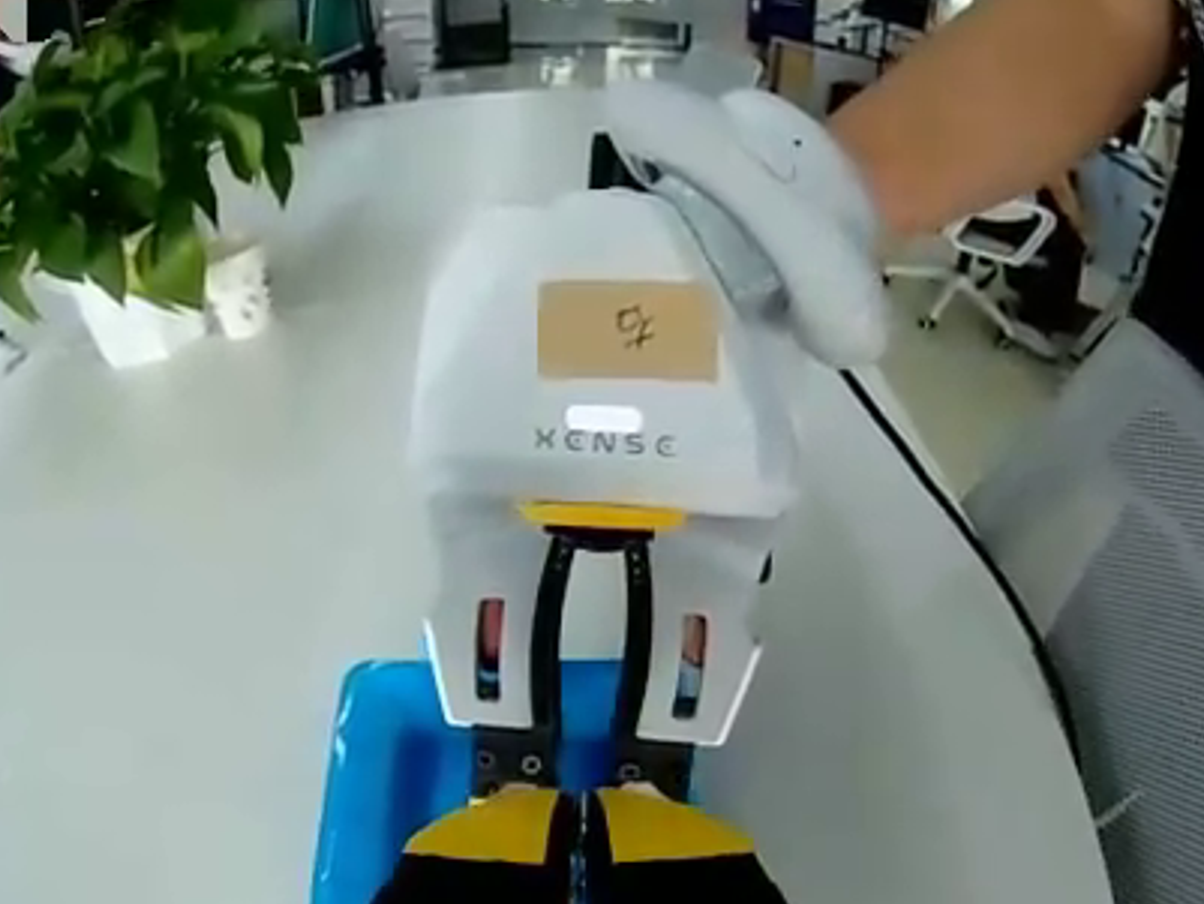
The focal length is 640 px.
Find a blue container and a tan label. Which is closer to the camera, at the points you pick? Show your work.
Blue container: at (397, 764), depth ~ 23.7 cm
Tan label: at (598, 328), depth ~ 8.9 cm
Compare the depths: 8.9 < 23.7
Closer to the camera: tan label
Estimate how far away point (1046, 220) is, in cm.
146.0
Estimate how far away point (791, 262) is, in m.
0.089
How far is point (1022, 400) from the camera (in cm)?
163.4
